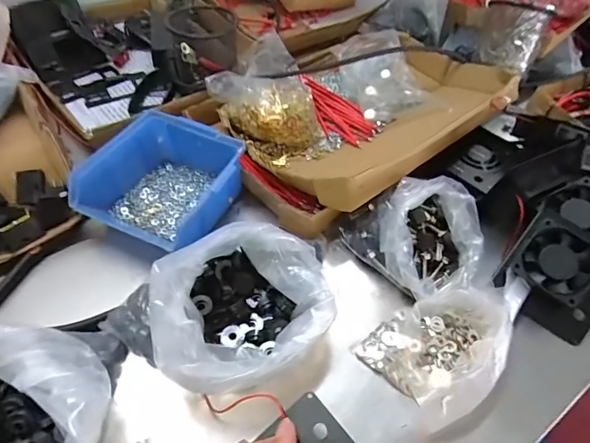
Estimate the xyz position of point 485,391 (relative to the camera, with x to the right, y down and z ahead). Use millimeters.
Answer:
(142, 127, 313)

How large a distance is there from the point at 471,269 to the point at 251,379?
0.695 feet

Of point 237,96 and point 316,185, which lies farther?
point 237,96

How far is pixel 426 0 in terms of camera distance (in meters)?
0.678

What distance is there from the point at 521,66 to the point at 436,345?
0.449 m

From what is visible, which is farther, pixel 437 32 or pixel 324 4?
pixel 324 4

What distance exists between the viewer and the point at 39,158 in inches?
16.47

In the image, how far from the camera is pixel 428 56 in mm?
619

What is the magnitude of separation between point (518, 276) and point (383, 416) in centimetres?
17.3

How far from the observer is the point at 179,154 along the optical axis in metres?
0.483

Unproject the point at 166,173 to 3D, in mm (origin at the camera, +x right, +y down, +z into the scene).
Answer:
(-147, -55, 477)

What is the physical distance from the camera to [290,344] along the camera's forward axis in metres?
0.314

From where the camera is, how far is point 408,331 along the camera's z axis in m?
0.361

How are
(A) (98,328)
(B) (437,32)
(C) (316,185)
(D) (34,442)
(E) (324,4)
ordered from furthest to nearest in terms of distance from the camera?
(E) (324,4), (B) (437,32), (C) (316,185), (A) (98,328), (D) (34,442)

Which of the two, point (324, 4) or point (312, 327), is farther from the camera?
point (324, 4)

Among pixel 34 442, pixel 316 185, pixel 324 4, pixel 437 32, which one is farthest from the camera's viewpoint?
pixel 324 4

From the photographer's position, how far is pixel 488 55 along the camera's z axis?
59.9 cm

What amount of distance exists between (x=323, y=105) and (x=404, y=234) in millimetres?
251

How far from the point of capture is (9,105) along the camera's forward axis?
0.447 meters

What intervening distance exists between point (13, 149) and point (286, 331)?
0.319 m

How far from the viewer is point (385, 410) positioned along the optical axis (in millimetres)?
334

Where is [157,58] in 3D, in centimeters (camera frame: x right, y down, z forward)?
(-19.3, -22.9, 58.9)

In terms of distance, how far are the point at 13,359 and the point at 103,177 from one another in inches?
7.47
